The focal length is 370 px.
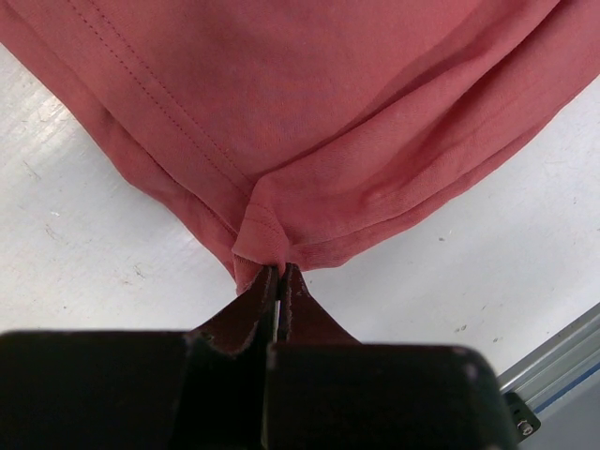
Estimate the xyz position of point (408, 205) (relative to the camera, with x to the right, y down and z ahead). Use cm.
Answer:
(5.6, -1.1, 18.6)

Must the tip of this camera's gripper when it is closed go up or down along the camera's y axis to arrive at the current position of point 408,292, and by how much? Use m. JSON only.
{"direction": "down", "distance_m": 0.022}

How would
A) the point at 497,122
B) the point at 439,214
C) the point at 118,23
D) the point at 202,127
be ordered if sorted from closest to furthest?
the point at 118,23
the point at 202,127
the point at 497,122
the point at 439,214

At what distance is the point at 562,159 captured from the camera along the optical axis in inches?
8.21

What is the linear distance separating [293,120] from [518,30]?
105 millimetres

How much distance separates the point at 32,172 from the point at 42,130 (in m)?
0.018

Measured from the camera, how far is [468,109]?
170 millimetres

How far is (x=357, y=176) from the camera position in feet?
0.572

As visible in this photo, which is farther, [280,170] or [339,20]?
[280,170]

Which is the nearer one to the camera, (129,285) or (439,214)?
(129,285)

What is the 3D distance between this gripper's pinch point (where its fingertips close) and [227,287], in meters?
0.053

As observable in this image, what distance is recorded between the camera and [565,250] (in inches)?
9.72

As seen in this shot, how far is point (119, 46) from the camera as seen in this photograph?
13.1 cm

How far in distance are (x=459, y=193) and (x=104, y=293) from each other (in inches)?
7.31

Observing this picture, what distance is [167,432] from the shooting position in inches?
1.21

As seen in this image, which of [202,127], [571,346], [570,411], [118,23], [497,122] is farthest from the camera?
[570,411]

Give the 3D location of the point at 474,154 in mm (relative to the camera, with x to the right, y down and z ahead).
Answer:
(87, -36, 180)

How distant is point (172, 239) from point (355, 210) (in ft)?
0.289

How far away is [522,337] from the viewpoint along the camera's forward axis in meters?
0.282

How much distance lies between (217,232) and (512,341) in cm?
24.7

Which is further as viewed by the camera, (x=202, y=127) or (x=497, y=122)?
(x=497, y=122)

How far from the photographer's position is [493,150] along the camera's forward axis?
182 mm

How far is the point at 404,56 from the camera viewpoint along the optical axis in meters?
0.155

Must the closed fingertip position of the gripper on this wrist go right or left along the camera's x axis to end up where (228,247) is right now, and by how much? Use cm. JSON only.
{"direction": "left", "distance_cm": 2.7}

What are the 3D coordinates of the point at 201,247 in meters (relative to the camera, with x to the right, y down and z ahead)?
(-0.047, 0.010, 0.175)

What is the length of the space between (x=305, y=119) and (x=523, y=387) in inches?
12.21

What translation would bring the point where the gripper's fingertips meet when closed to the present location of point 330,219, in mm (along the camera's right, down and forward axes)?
(21, -21, 30)
